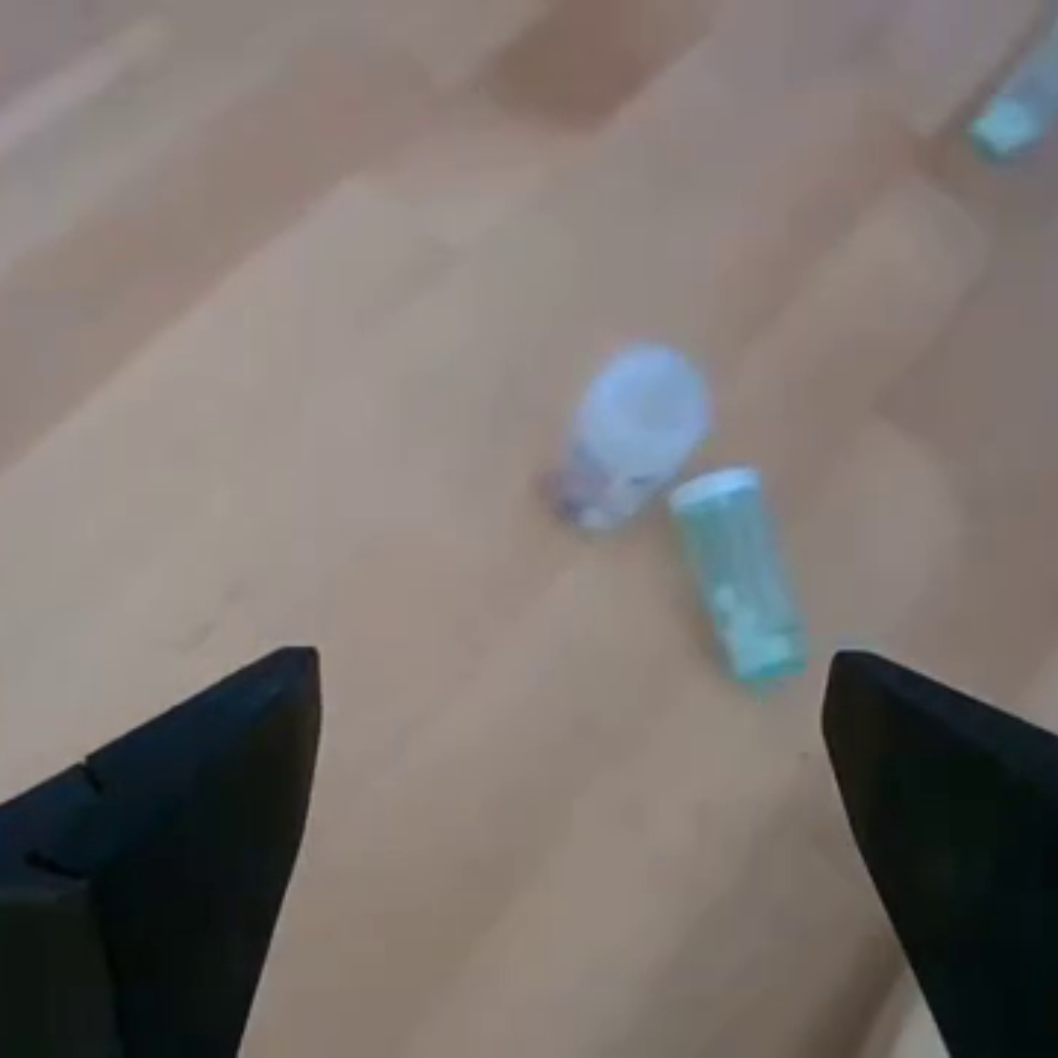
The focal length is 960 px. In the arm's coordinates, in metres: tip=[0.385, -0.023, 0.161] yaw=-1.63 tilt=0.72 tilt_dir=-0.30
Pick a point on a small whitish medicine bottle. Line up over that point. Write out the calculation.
Small whitish medicine bottle: pixel (639, 427)
Where the gripper would land: (403, 810)
Gap right in the image: about 0.050 m
Gap up in the image: about 0.090 m
Image right, in the arm's axes = (cos(yaw), sin(yaw)) = (cos(-1.63), sin(-1.63)) = (-0.059, -0.998)
Image up, in the arm's axes = (-sin(yaw), cos(yaw)) = (0.998, -0.059)
Move = gap right * image right + gap up * image up = 0.050 * (-0.059, -0.998) + 0.090 * (0.998, -0.059) = (0.087, -0.055) m
Target = tip + move = (0.385, -0.023) + (0.087, -0.055) = (0.472, -0.078) m
Length of the move = sqrt(0.087^2 + (-0.055)^2) = 0.103 m
Already lined up (within 0.02 m)? 0.103 >= 0.02, so no
